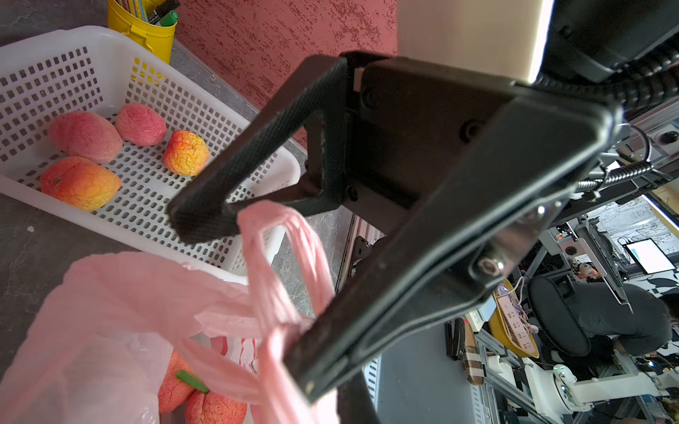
closest to cam between point (72, 22) and point (321, 143)?
Answer:
Point (321, 143).
closest to cam between point (449, 37) and point (159, 82)?
Answer:
Point (449, 37).
closest to cam between point (284, 73) and point (241, 178)?
Answer:
Point (241, 178).
